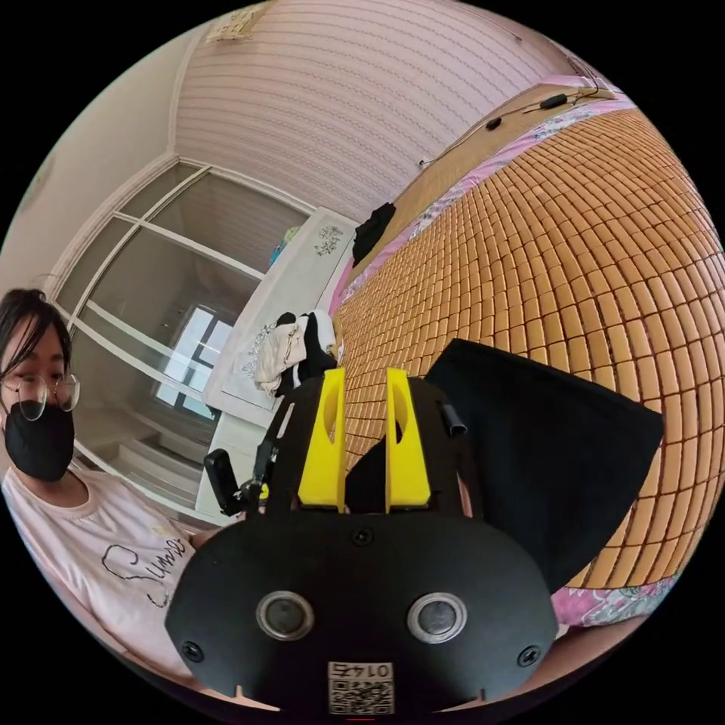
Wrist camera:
A string stretched from pixel (324, 185) to pixel (204, 256) would measure 1381mm.
A string stretched from pixel (402, 279) to pixel (403, 182) would measure 1636mm.
A string stretched from pixel (530, 253) to pixel (429, 240) would measure 485mm.
The image puts pixel (402, 279) at a depth of 728mm.
The z-distance from the camera to pixel (403, 182) is 1507mm.
Seen from the camera, pixel (429, 240) lies at a depth of 684mm.
Pixel (204, 256) has a depth from the camera of 1445mm.
